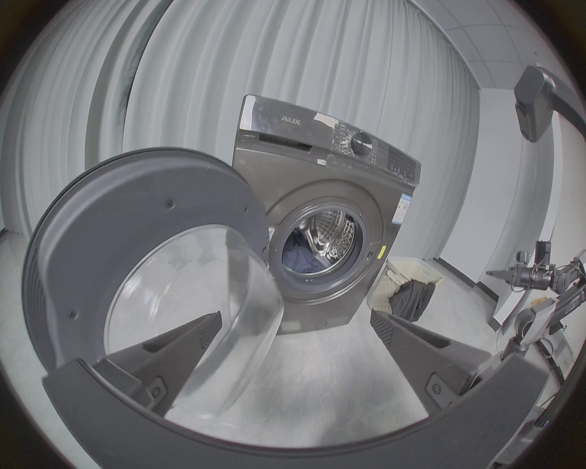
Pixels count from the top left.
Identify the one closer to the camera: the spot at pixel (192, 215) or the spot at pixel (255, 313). The spot at pixel (192, 215)
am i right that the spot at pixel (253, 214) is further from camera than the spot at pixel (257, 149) No
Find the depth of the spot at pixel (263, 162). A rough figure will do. 33 centimeters
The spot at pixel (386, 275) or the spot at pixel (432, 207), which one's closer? The spot at pixel (386, 275)
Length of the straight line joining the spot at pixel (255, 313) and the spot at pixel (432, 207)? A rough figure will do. 195 centimeters
